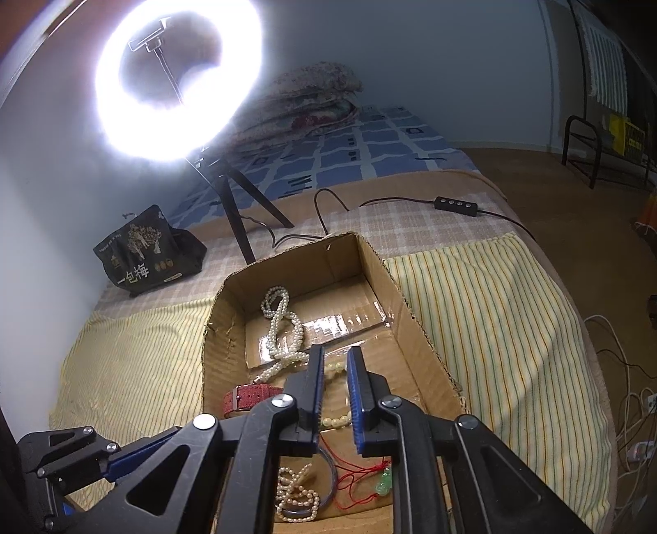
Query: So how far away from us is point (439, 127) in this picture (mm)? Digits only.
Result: 1250
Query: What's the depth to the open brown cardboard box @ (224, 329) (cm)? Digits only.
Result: 24.9
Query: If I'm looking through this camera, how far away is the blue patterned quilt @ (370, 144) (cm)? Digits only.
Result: 70.4
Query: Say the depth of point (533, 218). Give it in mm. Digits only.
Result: 762
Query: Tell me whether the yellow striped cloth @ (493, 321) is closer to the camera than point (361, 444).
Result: no
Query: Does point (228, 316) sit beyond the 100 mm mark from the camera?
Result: yes
